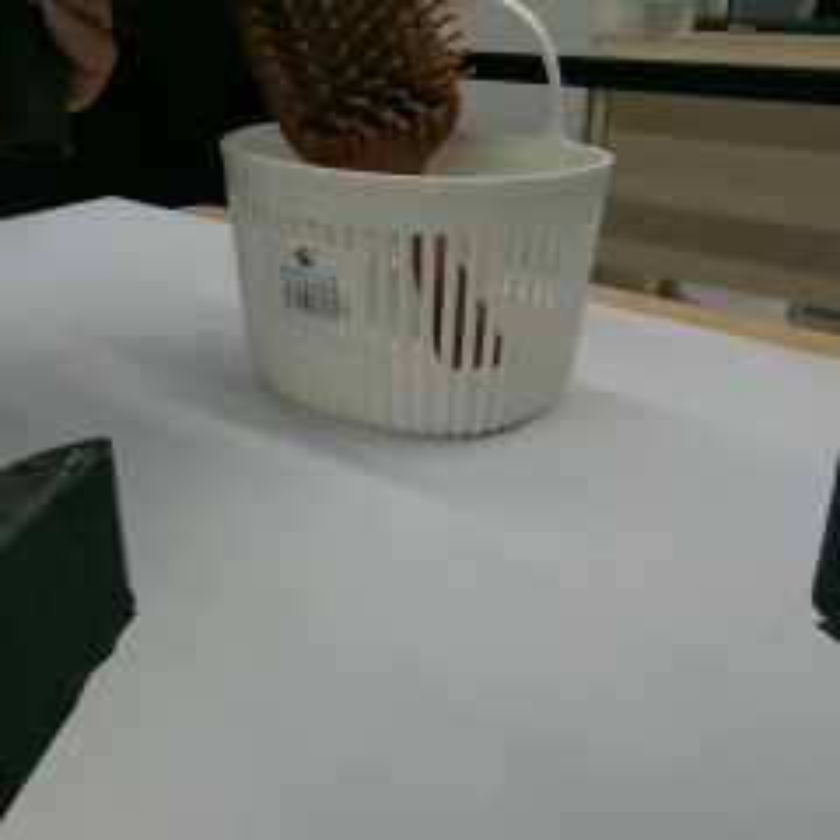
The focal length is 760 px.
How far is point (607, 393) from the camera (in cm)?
34.5
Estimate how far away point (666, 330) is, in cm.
41.7
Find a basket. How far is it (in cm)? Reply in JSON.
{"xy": [414, 271], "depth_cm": 26.9}
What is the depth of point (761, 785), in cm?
17.0
